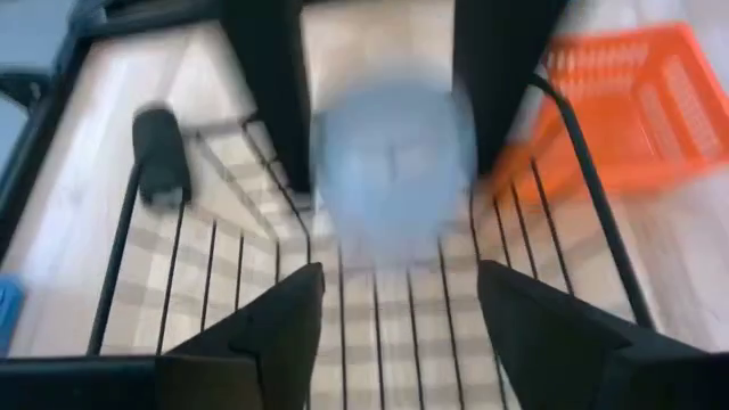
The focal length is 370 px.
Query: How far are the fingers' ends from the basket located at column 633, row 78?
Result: About 0.284 m.
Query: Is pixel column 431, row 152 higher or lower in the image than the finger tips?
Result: Higher.
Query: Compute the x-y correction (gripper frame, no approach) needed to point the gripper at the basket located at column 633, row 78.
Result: Right: 0.193 m, then up: 0.054 m.
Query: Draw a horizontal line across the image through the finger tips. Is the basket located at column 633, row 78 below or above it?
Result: Above.
